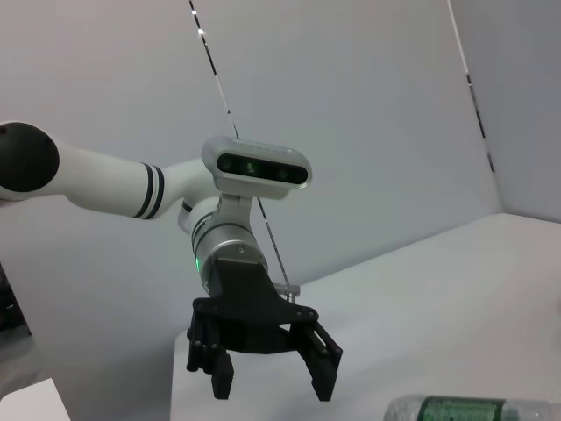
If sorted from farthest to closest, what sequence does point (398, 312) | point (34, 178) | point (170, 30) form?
point (170, 30) → point (398, 312) → point (34, 178)

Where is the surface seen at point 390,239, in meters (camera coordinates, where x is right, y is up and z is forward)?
(0.181, -0.049, 0.922)

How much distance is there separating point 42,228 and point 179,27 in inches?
14.49

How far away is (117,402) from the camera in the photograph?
86.6 cm

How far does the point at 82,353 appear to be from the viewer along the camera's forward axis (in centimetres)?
84.6

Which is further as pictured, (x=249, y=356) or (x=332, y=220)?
(x=332, y=220)

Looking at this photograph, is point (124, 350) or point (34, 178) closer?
point (34, 178)

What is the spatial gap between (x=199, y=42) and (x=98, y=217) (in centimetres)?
31.2

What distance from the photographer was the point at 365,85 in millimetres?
876

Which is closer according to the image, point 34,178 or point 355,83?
point 34,178

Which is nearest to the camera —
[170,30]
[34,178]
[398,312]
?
[34,178]

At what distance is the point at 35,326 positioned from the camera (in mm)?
825

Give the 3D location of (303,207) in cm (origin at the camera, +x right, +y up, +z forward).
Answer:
(2.9, 0.7, 88.5)

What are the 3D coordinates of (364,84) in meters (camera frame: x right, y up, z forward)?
(0.128, 0.209, 0.876)

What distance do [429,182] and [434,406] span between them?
0.609 m

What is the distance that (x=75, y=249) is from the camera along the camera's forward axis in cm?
82.3

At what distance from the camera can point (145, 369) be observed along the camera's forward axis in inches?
34.15

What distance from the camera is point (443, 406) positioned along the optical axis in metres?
0.354

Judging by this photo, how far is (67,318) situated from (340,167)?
0.497 m

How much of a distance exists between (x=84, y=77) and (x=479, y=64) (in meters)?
0.614

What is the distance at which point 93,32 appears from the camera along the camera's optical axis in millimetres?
791

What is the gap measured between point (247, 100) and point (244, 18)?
4.86 inches

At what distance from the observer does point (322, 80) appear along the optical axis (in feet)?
2.831
